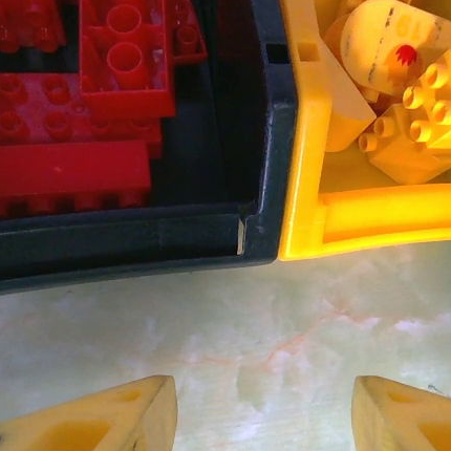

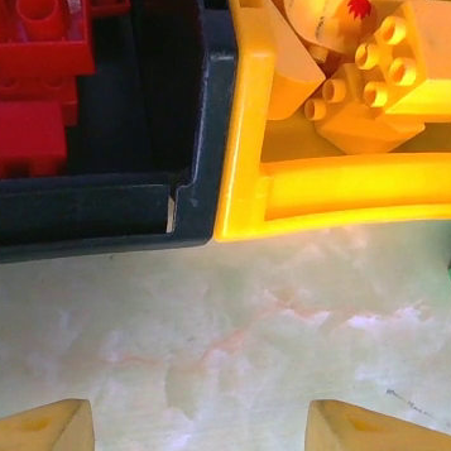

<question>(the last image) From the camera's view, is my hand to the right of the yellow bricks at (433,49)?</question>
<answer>no</answer>
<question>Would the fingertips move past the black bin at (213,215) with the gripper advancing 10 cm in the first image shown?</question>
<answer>yes</answer>
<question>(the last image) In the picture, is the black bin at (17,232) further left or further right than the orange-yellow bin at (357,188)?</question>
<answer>left</answer>
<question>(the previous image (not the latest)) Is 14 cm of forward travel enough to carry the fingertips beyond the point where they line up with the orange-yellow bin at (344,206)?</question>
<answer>yes</answer>
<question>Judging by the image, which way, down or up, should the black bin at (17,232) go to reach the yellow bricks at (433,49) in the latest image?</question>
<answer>up</answer>
